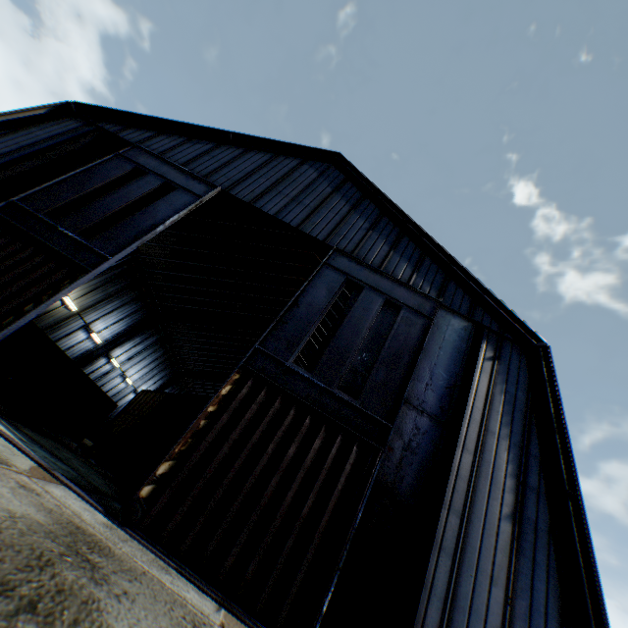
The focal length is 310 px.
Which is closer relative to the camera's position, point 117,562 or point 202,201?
point 117,562

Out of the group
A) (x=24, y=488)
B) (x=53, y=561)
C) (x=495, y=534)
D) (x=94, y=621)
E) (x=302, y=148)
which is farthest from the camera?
(x=302, y=148)

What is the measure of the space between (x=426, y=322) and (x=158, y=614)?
1003 cm

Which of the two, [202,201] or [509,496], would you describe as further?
[202,201]

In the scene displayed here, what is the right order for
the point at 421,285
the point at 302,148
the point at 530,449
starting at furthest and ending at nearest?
the point at 302,148 → the point at 421,285 → the point at 530,449

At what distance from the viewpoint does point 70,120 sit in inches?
578

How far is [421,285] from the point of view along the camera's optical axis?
40.9ft

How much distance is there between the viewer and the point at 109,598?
10.7ft

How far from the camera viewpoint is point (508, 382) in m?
10.5

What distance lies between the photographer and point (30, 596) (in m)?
2.72

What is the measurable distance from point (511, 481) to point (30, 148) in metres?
21.2

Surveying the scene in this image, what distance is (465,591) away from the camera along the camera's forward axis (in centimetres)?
708

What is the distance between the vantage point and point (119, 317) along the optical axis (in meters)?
25.9

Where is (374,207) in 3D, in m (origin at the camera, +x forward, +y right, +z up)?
(14.94, 2.87, 5.06)

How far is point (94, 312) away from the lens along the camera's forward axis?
23688 mm

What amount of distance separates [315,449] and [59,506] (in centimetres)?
515

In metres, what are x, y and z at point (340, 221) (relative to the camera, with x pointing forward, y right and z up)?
(13.89, 1.15, 4.10)

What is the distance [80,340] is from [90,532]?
24.5 m

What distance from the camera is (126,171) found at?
1301 cm

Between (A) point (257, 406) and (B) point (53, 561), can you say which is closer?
(B) point (53, 561)

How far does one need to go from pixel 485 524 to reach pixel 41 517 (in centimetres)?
916

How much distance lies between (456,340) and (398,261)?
3983 millimetres

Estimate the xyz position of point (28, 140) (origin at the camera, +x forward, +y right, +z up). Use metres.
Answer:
(13.32, -12.09, 7.35)
